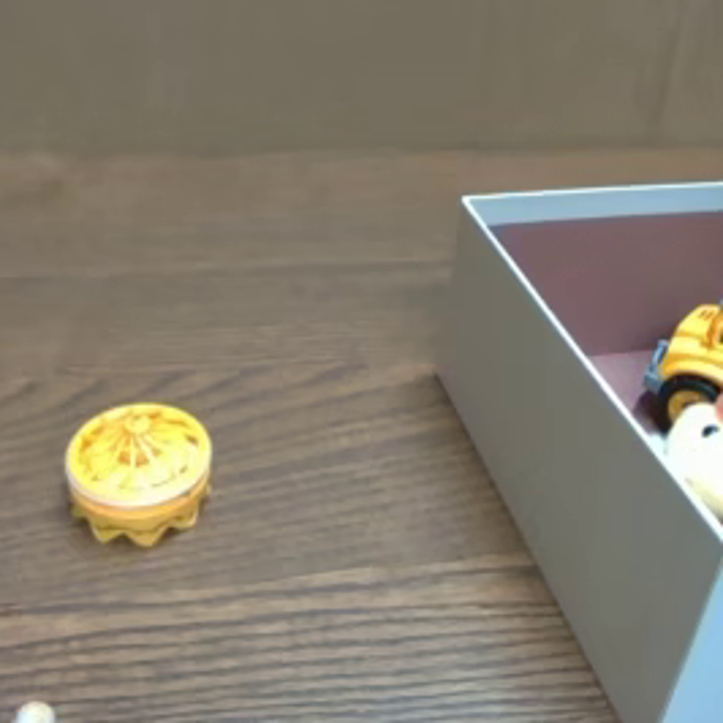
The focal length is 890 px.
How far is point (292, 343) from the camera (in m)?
0.42
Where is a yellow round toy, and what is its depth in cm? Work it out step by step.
Location: (142, 447)
Edge pixels: (66, 474), (210, 474)
Size in pixels = 210 - 66 = 144 px
Physical size ≈ 5.0 cm
Depth = focal length × physical size / size in pixels = 890 × 5.0 / 144 = 30.9 cm
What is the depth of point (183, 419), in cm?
33.2
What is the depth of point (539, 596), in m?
0.30
